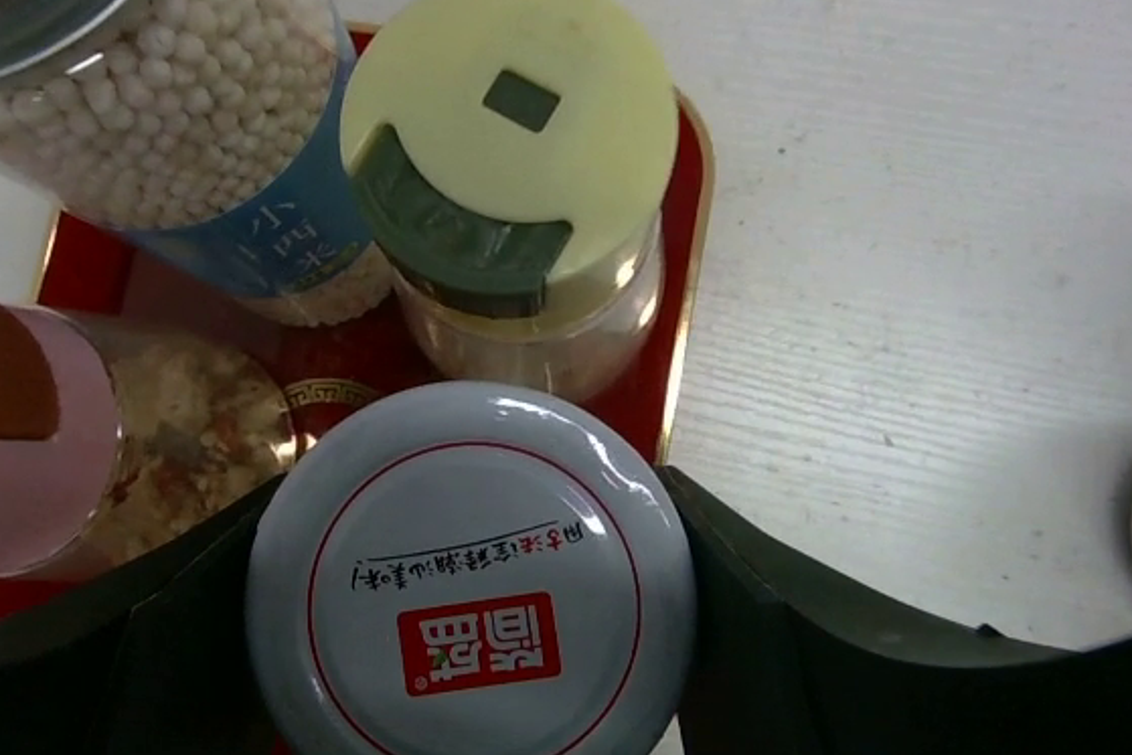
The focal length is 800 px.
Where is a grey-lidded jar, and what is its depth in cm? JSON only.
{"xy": [472, 606], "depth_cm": 10.8}
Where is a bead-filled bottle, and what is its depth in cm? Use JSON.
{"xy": [158, 86], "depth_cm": 9.4}
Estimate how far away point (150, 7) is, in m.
0.085
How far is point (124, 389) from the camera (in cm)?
14.2
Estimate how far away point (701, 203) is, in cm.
19.8
